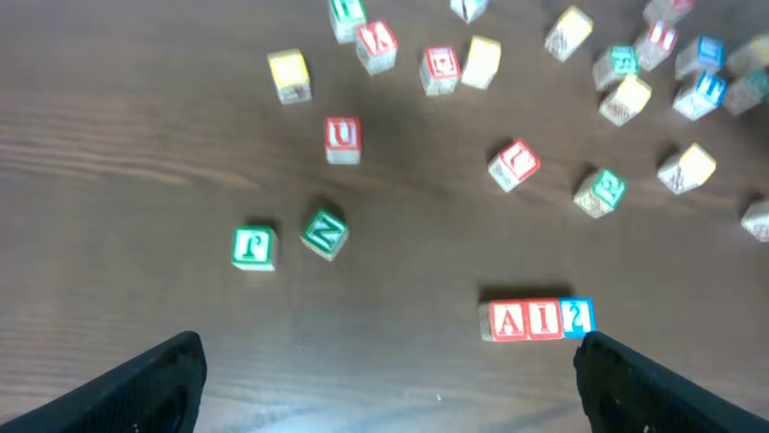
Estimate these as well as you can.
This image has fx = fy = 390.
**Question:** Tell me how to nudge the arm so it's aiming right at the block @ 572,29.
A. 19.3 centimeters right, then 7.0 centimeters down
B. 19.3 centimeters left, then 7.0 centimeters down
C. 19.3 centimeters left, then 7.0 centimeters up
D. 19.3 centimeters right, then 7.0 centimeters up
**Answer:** D

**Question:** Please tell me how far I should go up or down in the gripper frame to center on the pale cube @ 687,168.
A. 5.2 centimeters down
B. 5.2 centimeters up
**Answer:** A

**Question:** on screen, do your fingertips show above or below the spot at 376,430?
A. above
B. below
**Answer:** A

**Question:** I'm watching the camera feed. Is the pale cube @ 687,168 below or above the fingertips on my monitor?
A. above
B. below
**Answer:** A

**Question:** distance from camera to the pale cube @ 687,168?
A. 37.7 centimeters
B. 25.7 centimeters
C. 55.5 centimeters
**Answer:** A

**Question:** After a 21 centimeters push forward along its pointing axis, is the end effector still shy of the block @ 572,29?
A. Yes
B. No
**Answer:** A

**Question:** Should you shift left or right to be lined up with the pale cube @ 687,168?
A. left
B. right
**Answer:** B

